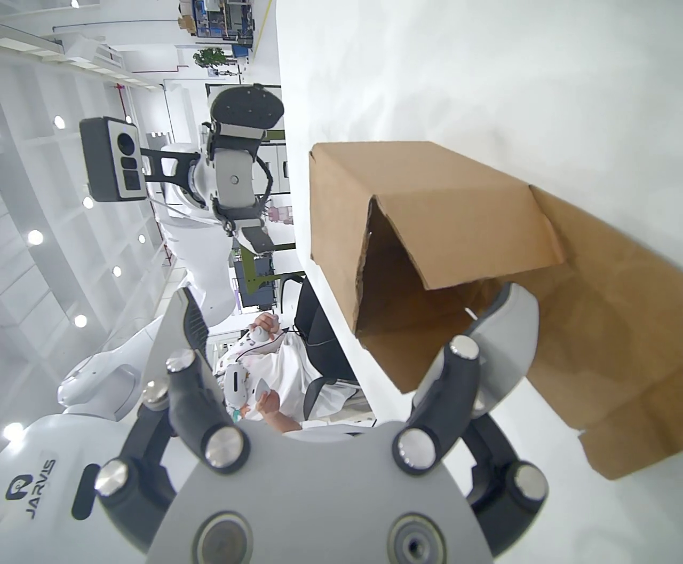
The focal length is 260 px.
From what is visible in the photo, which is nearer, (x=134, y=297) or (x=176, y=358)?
(x=176, y=358)

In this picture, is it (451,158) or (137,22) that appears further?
(137,22)

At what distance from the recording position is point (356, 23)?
8.68 inches

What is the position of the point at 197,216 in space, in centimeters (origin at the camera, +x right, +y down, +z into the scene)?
(-19.9, -6.9, 35.6)

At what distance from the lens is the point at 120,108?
511.3cm

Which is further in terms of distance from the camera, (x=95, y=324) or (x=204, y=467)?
(x=95, y=324)

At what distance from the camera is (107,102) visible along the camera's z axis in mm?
4689

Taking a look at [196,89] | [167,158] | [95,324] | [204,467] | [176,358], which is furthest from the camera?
[196,89]

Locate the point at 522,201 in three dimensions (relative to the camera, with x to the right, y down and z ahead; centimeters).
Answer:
(7.8, -2.7, 10.5)

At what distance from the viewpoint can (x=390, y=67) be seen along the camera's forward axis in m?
0.188

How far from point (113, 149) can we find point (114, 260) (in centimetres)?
627.8

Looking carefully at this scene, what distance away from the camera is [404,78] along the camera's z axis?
17.6 centimetres

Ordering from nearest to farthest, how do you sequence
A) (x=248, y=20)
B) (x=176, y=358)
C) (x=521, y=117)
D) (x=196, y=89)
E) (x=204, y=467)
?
(x=204, y=467) < (x=176, y=358) < (x=521, y=117) < (x=248, y=20) < (x=196, y=89)

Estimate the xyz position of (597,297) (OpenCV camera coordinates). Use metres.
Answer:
(0.099, 0.012, 0.090)

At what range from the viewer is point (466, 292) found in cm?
15.2

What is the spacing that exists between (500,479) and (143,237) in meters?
7.284

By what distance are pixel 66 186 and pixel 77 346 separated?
263.6cm

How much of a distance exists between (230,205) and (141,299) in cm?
671.7

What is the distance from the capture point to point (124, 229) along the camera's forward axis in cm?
516.9

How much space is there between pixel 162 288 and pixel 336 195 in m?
7.327

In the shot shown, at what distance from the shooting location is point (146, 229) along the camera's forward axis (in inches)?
229.79

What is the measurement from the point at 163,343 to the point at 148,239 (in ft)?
24.029

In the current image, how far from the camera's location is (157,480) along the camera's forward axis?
0.200ft
